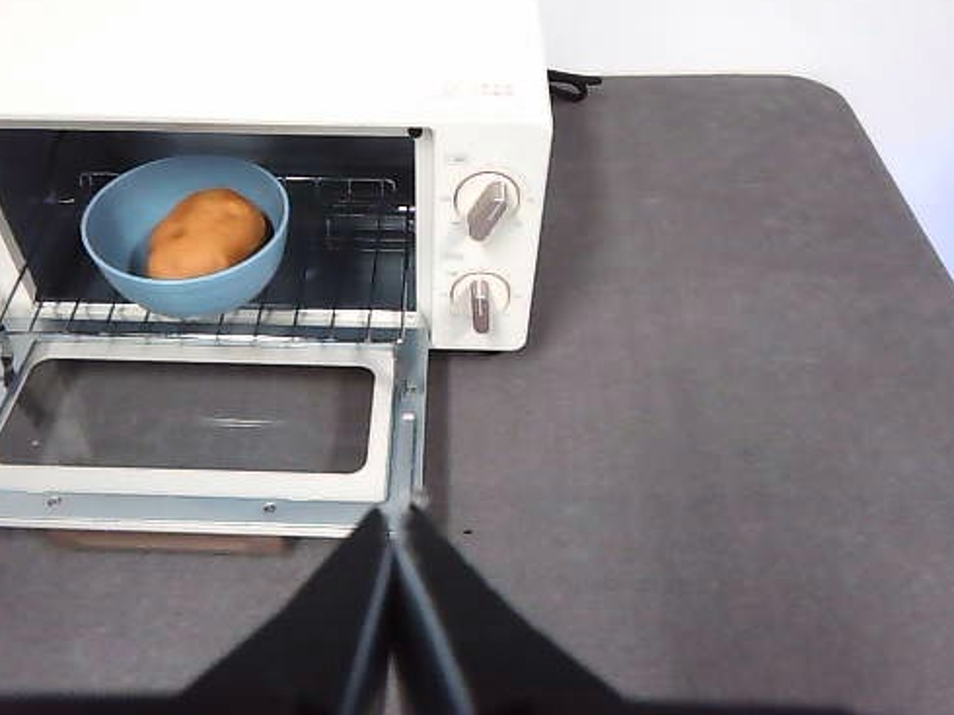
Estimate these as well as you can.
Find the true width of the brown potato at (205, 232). 7.2 cm.
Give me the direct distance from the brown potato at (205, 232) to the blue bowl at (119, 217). 6.6 cm.
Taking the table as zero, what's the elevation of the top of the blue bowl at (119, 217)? 13.2 cm.
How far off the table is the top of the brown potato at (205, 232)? 12.0 cm.
